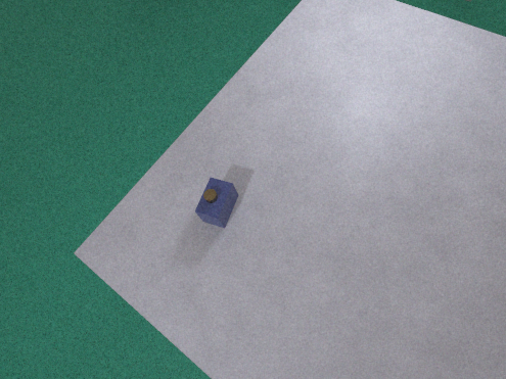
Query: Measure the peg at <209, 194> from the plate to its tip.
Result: 10 mm
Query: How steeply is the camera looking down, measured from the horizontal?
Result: 63 degrees
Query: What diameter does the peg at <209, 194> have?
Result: 20 mm
